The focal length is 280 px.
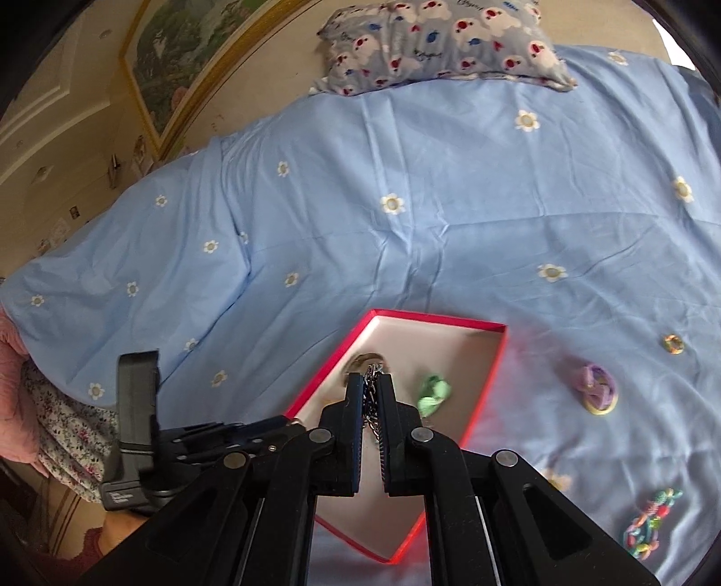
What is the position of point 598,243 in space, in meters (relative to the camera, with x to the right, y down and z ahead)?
(0.364, -0.103, 0.311)

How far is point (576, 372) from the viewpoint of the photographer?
0.23m

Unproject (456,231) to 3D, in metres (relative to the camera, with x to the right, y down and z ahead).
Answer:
(0.166, -0.143, 0.479)

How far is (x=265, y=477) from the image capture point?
6.4 centimetres

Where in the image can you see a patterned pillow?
(442, 41)

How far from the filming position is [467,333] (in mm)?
343

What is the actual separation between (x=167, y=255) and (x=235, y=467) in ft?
2.97

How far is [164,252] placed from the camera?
27.61 inches

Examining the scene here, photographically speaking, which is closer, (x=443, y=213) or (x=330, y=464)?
(x=330, y=464)

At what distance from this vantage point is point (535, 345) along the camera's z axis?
278 mm

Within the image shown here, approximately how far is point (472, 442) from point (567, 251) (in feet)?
1.06

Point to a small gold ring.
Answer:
(672, 342)

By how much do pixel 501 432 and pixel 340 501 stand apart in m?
0.17

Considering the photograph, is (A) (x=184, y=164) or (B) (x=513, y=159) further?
(A) (x=184, y=164)

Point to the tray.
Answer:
(490, 361)

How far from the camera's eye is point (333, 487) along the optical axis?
0.06 meters

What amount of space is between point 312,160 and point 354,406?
62.1cm

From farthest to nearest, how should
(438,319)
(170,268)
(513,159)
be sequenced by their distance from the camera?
(170,268), (513,159), (438,319)

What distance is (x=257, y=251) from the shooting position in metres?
0.80

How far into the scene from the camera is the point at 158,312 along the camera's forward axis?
0.64 m
